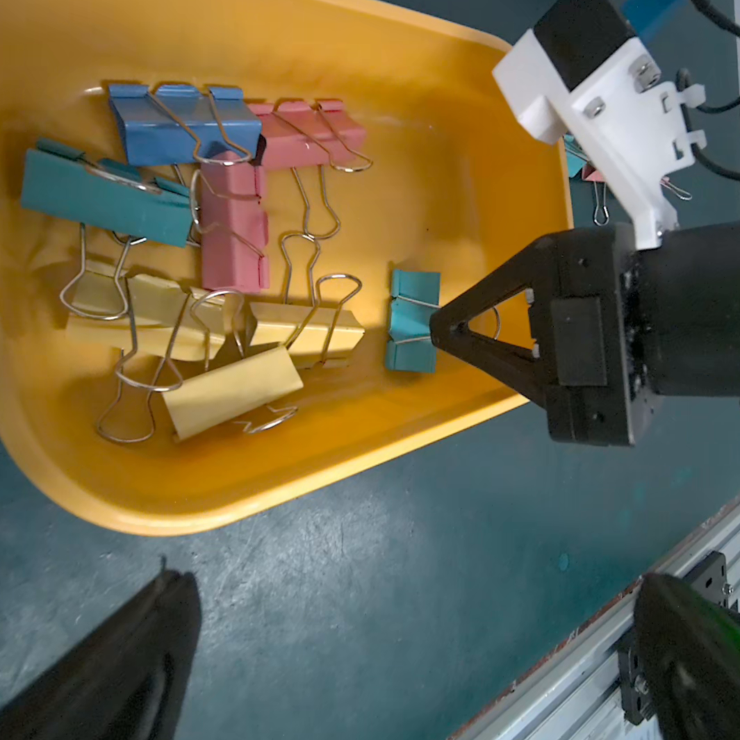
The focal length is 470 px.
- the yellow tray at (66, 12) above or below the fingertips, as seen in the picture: above
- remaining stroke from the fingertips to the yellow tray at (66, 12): 10.2 centimetres
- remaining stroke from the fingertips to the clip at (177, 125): 12.7 centimetres
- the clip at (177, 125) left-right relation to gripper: left
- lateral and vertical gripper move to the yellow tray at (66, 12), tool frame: 10.5 centimetres left / 10.6 centimetres up
